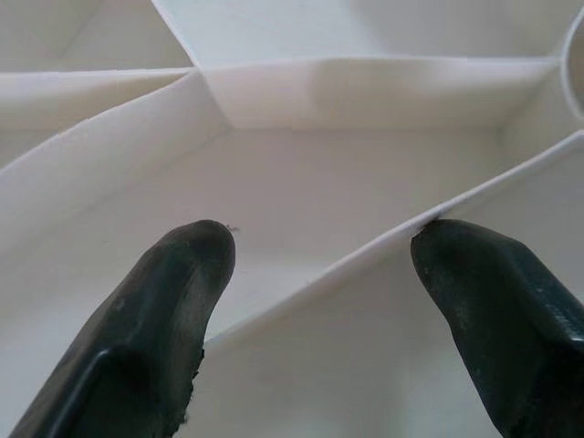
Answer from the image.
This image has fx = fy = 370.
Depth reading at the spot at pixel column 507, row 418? ~2.5 inches.
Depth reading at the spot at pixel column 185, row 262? ~2.9 inches.
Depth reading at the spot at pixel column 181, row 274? ~2.7 inches.
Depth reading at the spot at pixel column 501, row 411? ~2.6 inches.
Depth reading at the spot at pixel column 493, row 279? ~2.7 inches.
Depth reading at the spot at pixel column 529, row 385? ~2.4 inches.
